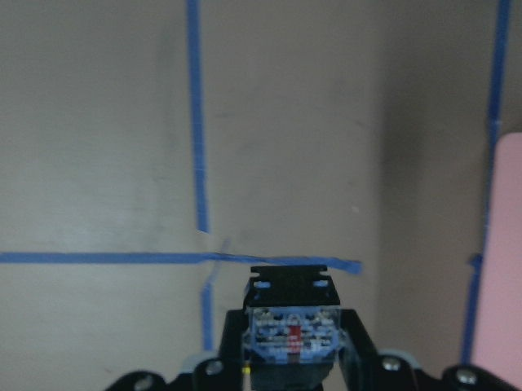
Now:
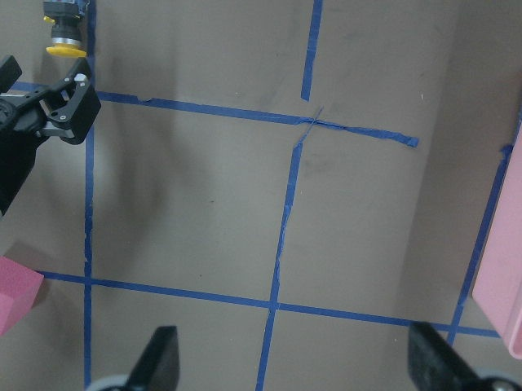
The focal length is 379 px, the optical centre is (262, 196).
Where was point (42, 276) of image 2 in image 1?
out of view
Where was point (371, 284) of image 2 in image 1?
out of view
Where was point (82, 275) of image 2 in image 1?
out of view
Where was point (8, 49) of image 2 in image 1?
out of view
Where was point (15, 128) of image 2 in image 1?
moved
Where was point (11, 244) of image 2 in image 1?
out of view
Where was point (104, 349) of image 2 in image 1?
out of view
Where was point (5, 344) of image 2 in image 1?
out of view
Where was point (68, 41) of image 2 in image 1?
out of view
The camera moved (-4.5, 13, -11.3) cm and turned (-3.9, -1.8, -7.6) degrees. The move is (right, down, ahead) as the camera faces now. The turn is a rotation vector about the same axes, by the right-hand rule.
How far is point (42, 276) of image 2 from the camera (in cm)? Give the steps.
Same point in image 1: out of view, so can't triangulate
Depth by eye ~ 48.9 cm
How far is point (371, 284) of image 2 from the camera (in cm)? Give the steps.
Same point in image 1: out of view, so can't triangulate
Depth by eye ~ 47.9 cm
